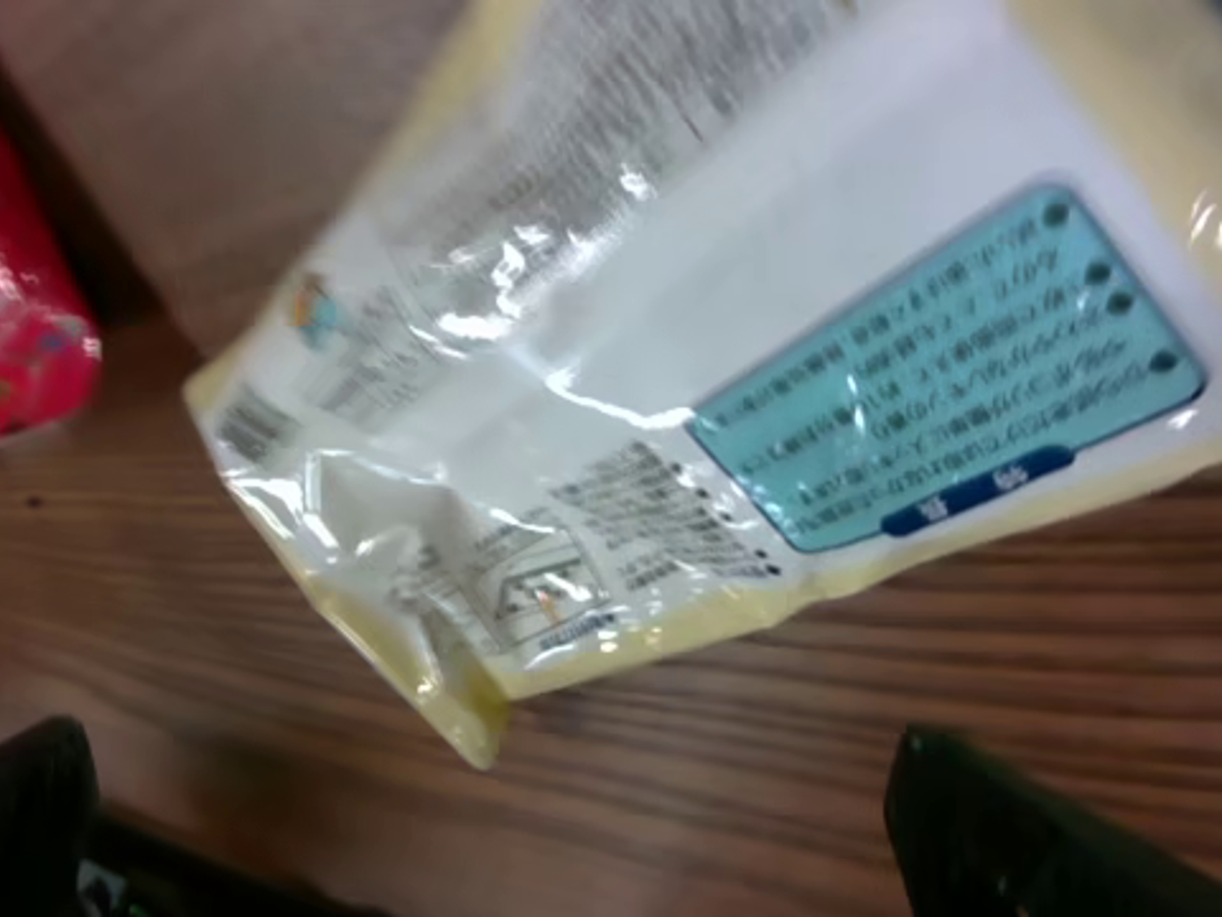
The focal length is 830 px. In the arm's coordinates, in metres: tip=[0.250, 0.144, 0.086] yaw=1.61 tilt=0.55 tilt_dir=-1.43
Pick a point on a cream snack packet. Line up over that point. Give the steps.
Cream snack packet: pixel (795, 291)
Going straight down, the gripper lands at: (694, 502)
Gap right in the picture ≈ 0.012 m
Gap up in the picture ≈ 0.041 m
Picture right, in the arm's axes = (cos(yaw), sin(yaw)) = (cos(1.61), sin(1.61)) = (-0.039, 0.999)
Picture up, in the arm's axes = (-sin(yaw), cos(yaw)) = (-0.999, -0.039)
Move = gap right × picture right + gap up × picture up = 0.012 × (-0.039, 0.999) + 0.041 × (-0.999, -0.039) = (-0.041, 0.010) m
New position = tip + move = (0.250, 0.144) + (-0.041, 0.010) = (0.209, 0.154) m
Distance to move = √((-0.041)² + 0.010²) = 0.042 m
Already lined up (within 0.02 m)? 0.042 ≥ 0.02, so no
